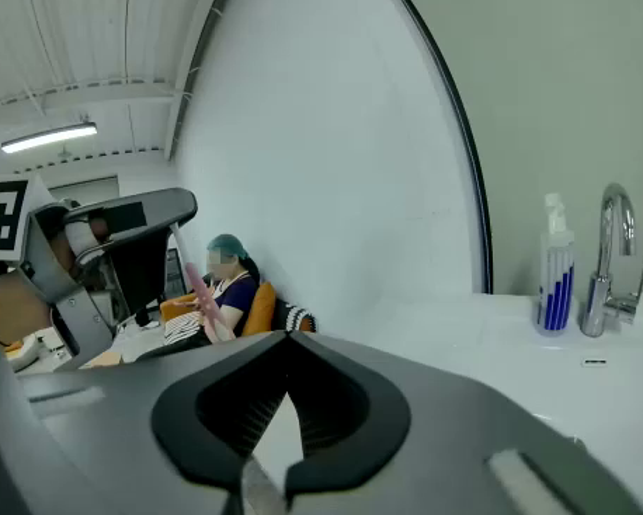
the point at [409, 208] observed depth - 21.0 in
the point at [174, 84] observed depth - 63.9 in
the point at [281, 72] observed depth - 26.7 in
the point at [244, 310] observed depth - 41.1 in
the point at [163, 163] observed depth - 118.0 in
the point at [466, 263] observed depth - 18.4 in
